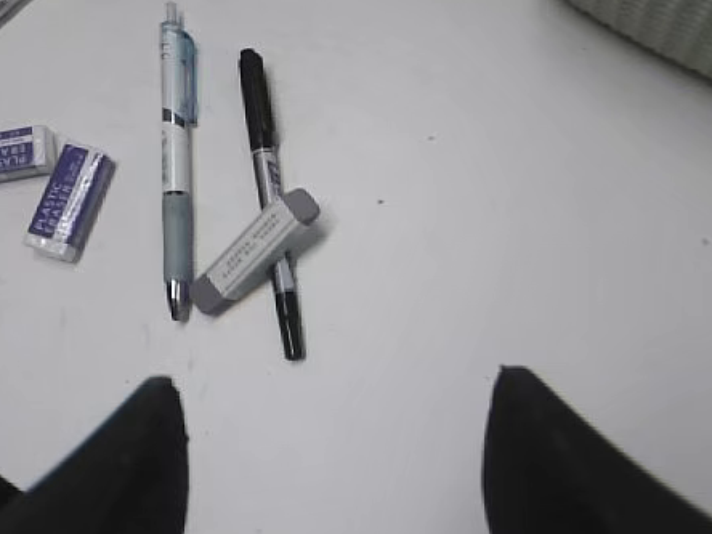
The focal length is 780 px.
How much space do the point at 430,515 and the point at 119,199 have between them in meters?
0.182

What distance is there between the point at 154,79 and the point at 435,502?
216 mm

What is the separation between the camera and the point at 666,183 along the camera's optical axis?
0.322 m

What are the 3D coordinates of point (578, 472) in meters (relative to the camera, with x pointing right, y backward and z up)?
(0.025, -0.089, -0.023)

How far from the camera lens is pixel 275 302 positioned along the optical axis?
31.9cm

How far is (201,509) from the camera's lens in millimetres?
302

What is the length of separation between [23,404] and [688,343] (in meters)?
0.263

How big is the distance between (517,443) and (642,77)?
27.1cm

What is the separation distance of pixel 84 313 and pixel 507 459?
9.99 inches

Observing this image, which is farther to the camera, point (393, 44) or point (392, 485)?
point (393, 44)

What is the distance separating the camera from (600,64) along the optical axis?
33.7 cm

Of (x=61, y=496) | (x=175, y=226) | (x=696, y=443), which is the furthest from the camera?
(x=175, y=226)

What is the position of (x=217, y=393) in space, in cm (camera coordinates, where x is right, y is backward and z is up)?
(-5.5, -31.2, -5.0)

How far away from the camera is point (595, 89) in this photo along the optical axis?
334 mm

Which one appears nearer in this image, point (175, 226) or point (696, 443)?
point (696, 443)

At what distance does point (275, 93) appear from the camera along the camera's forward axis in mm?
344

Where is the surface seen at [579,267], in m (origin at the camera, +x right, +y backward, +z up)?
(0.089, -0.315, 0.000)

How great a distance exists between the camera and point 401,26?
1.144 ft

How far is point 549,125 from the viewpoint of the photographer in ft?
1.087

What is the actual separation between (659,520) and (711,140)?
11.07 inches

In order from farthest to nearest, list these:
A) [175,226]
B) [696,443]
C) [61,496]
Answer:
1. [175,226]
2. [696,443]
3. [61,496]

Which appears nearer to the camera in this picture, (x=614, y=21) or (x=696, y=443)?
(x=696, y=443)

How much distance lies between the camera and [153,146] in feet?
1.119
